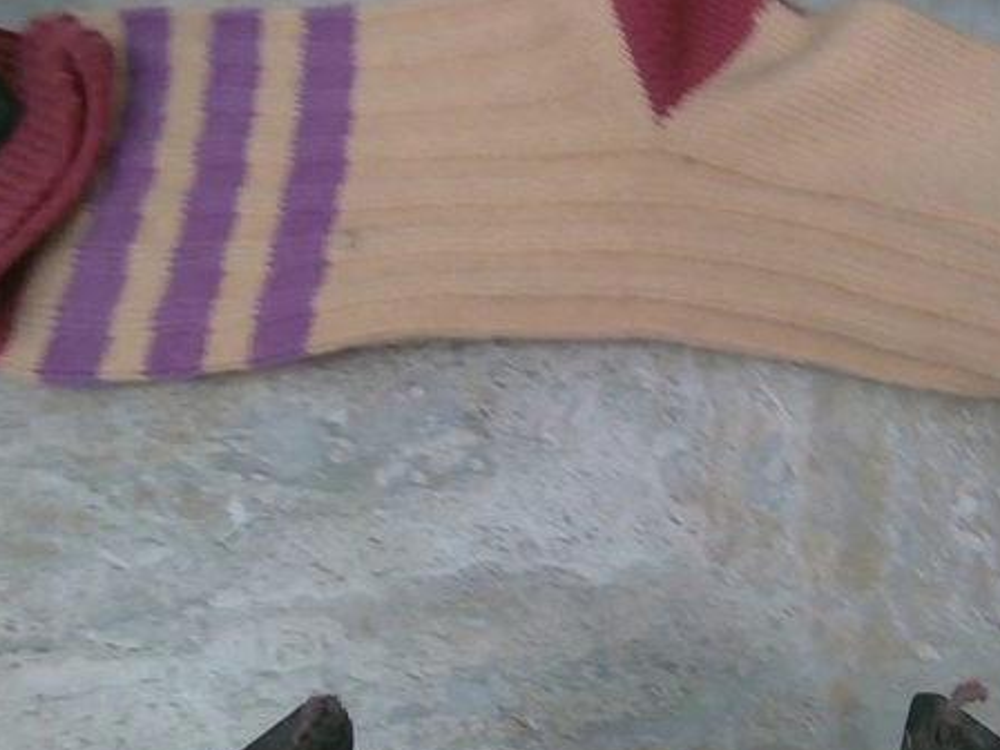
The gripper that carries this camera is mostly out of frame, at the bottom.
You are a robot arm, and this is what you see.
Work out how much the end effector should move sideways and vertically to point at the sock at column 601, row 141. Tell me briefly.

0 cm to the left and 5 cm up.

Report the distance the sock at column 601, row 141 lies ahead of the fingertips along the gripper's heading. Answer in a sentence.

That'd be 11 cm.

